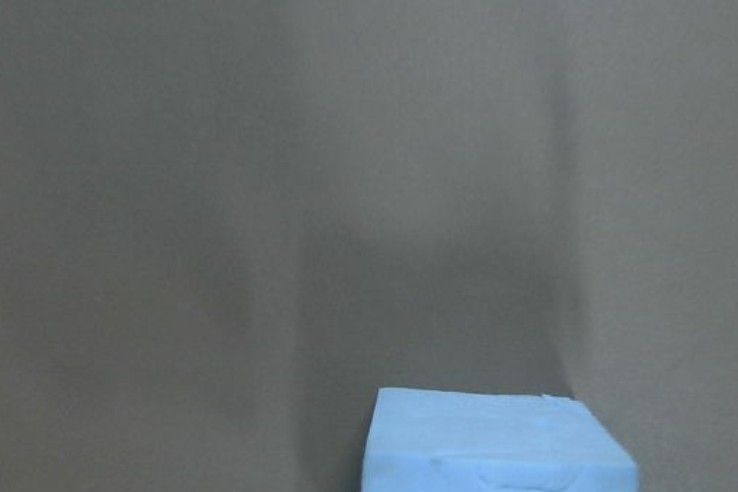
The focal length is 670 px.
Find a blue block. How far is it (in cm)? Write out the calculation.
Location: (455, 462)
Edges: (364, 460), (632, 460)
Size in pixels = 632 - 364 = 268 px
Real size: about 6.1 cm
Depth = focal length * real size / size in pixels = 670 * 6.1 / 268 = 15.2 cm
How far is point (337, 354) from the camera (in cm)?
20.7
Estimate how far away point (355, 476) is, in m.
0.205
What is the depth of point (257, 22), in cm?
20.9
